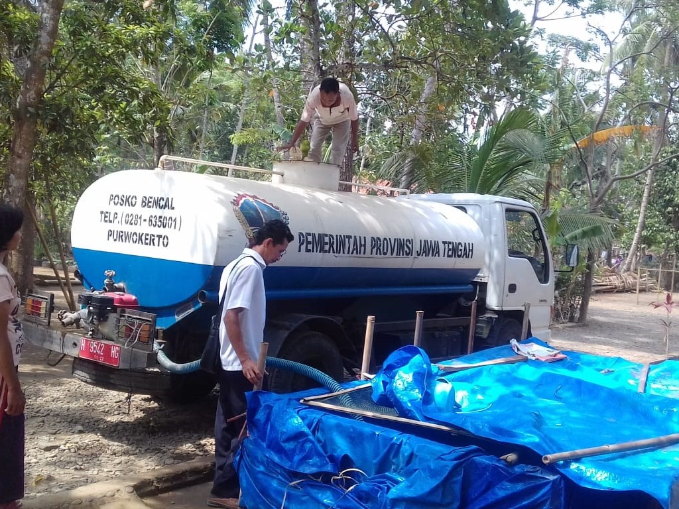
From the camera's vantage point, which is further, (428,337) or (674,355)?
(674,355)

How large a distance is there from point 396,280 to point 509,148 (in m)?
5.56

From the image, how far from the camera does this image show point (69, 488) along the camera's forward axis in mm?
4397

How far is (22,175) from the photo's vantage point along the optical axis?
22.7ft

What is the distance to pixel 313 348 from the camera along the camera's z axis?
5.66 meters

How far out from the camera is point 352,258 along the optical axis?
19.6ft

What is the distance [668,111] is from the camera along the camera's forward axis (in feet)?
47.8

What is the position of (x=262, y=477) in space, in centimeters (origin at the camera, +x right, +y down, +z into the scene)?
(-44, 126, 395)

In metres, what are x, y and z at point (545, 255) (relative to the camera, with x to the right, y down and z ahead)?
(2.46, 0.01, 8.27)

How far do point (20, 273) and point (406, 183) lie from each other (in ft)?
19.7

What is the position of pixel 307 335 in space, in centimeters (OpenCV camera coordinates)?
(-26, 65, 561)

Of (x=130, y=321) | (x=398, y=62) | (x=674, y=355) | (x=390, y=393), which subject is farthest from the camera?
(x=674, y=355)

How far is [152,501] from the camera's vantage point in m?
4.44

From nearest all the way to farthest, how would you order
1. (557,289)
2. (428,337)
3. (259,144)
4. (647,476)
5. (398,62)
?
1. (647,476)
2. (428,337)
3. (398,62)
4. (557,289)
5. (259,144)

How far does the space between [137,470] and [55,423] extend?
50.0 inches

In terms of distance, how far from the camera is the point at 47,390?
6761 mm

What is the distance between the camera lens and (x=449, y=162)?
11382 millimetres

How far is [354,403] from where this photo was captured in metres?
4.28

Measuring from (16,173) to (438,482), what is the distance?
5516 millimetres

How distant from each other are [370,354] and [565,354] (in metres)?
1.75

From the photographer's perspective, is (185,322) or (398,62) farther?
(398,62)

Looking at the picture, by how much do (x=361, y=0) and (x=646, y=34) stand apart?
23226 millimetres

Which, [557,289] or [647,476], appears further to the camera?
[557,289]
